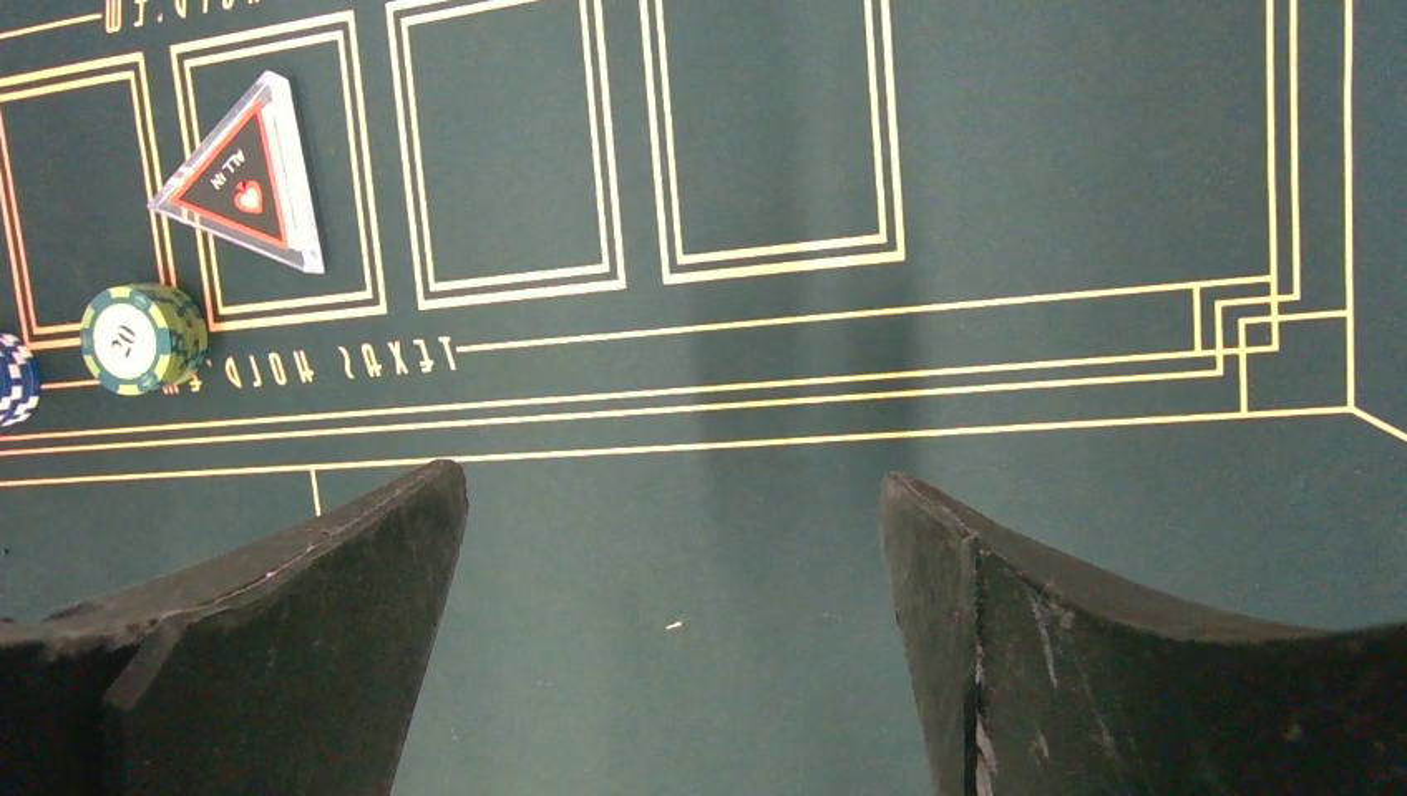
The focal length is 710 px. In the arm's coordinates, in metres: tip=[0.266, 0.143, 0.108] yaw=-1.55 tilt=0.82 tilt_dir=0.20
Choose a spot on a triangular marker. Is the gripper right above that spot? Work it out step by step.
Triangular marker: pixel (236, 191)
Going straight down, the gripper lands at: (732, 428)
Offset right in the image ≈ -0.180 m
Offset up in the image ≈ 0.084 m
Image right, in the arm's axes = (cos(yaw), sin(yaw)) = (cos(-1.55), sin(-1.55)) = (0.021, -1.000)
Image up, in the arm's axes = (-sin(yaw), cos(yaw)) = (1.000, 0.021)
Move = offset right · image right + offset up · image up = -0.180 · (0.021, -1.000) + 0.084 · (1.000, 0.021) = (0.080, 0.182) m
Target = tip + move = (0.266, 0.143) + (0.080, 0.182) = (0.346, 0.325) m
Length of the move = √(0.080² + 0.182²) = 0.199 m
Lined up (within 0.02 m)? 0.199 ≥ 0.02, so no
